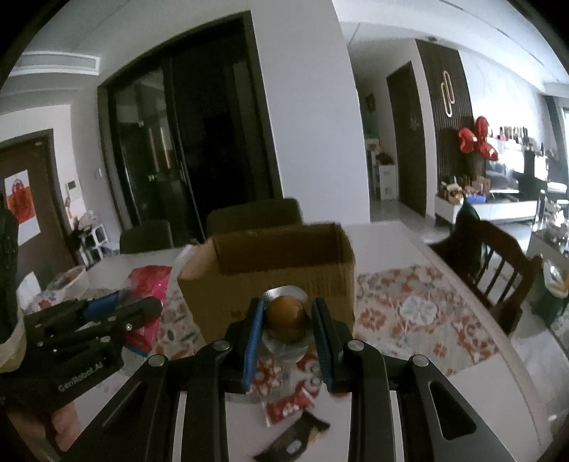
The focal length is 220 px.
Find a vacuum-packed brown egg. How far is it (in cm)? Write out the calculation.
Position in the image: (285, 315)
Opposite edges: (275, 298), (296, 340)
Apparent span = √((296 − 275)² + (340 − 298)²) = 47 px
Physical span ≈ 2.6 cm
Distance from the camera = focal length × physical span / apparent span = 220 × 2.6 / 47 = 12.2 cm
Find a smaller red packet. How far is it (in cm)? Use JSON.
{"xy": [277, 411], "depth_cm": 20.7}
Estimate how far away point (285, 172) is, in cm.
140.2
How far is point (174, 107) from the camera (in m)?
1.300
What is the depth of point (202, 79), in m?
1.247
